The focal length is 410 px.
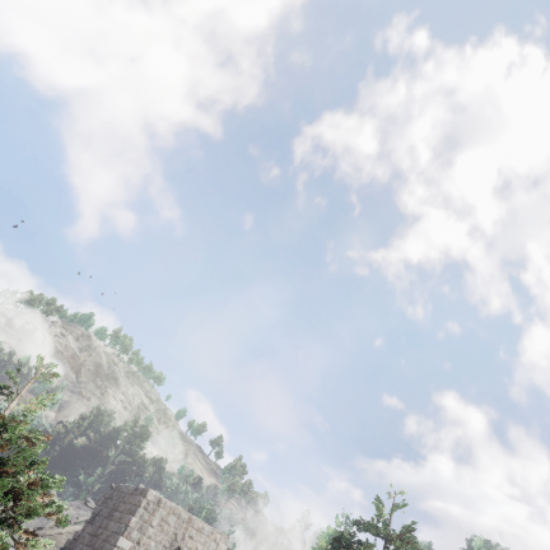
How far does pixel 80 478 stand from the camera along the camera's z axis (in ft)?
253

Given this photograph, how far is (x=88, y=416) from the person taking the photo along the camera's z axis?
181 feet

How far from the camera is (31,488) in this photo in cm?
877

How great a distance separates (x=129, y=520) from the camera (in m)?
19.8

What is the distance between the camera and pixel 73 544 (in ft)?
71.7

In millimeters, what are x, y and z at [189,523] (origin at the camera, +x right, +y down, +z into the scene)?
(-4144, 12680, 21400)

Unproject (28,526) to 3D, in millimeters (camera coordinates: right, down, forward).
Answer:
(-14638, 15298, 26626)

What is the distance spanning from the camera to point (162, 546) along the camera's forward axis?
66.7 ft

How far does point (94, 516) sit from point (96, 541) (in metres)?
1.91

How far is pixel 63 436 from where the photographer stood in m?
52.2

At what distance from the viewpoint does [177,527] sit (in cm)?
2100

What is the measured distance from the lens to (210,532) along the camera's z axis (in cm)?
2199

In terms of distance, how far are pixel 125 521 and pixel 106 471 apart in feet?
121

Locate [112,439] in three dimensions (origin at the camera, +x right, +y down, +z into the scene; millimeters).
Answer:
(-19808, 20792, 53896)
